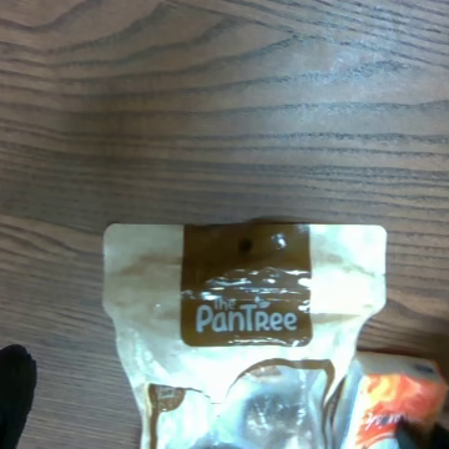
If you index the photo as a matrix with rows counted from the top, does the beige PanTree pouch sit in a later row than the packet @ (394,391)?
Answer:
no
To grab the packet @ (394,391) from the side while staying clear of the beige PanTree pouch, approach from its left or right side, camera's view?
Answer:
right
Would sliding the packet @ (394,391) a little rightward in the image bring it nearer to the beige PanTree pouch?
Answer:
no
